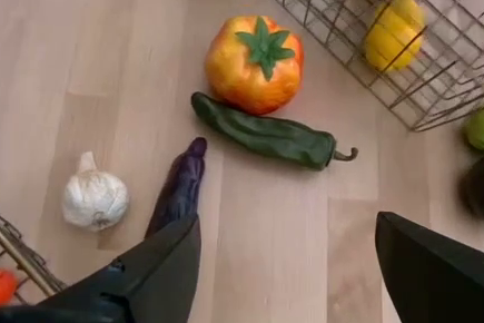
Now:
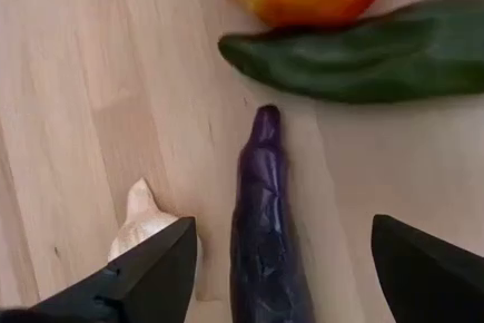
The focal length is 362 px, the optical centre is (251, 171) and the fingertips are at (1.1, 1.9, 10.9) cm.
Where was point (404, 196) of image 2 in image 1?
[255, 203]
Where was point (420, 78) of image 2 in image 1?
[283, 149]
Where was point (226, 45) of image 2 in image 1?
[197, 97]
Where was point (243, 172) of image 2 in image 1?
[179, 165]
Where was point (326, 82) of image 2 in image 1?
[242, 136]
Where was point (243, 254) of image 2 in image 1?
[166, 212]
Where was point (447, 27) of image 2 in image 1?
[299, 134]
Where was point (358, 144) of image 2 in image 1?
[241, 173]
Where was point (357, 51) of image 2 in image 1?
[260, 128]
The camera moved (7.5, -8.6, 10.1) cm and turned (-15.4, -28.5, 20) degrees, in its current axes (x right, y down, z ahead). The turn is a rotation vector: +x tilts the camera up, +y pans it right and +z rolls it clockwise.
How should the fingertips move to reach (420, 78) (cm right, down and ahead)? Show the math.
Same point in image 1: (283, 149)
Lens distortion: small
Without the rotation = (283, 149) rotated by (15.4, 28.5, -20) degrees = (464, -17)
Shift in y = -17 - 78 = -95 px
Pixels from centre = -17 - 171 = -188 px
Depth = (focal length * move down - pixels from centre * move ahead) / shift = (362 * (-8.6) - (-188) * 10.1) / (-95) = (-3113.2 - (-1898.8)) / (-95) = -1214.4 / (-95) = 12.8 cm
Right of the camera = (x - centre x) * depth / focal length = (420 - 251) * 12.8 / 362 = 6.0 cm
Down from the camera = (y - centre y) * depth / focal length = (78 - 171) * 12.8 / 362 = -3.3 cm
From the fingertips = (right, down, depth) - fingertips = (6.0, -3.3, 12.8) - (1.1, 1.9, 10.9) = (4.9, -5.2, 1.9) cm
Between the fingers? no
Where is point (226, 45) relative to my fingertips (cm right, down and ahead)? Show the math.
Same point in image 1: (197, 97)
Lens distortion: small
Without the rotation = (197, 97) rotated by (15.4, 28.5, -20) degrees = (338, -25)
Shift in x = 338 - 226 = 112 px
Pixels from centre = 338 - 251 = 87 px
Depth = (focal length * move right - pixels from centre * move ahead) / shift = (362 * 7.5 - 87 * 10.1) / 112 = (2715 - 878.7) / 112 = 1836.3 / 112 = 16.4 cm
Right of the camera = (x - centre x) * depth / focal length = (226 - 251) * 16.4 / 362 = -1.1 cm
Down from the camera = (y - centre y) * depth / focal length = (45 - 171) * 16.4 / 362 = -5.7 cm
From the fingertips = (right, down, depth) - fingertips = (-1.1, -5.7, 16.4) - (1.1, 1.9, 10.9) = (-2.2, -7.6, 5.5) cm
Between the fingers? no
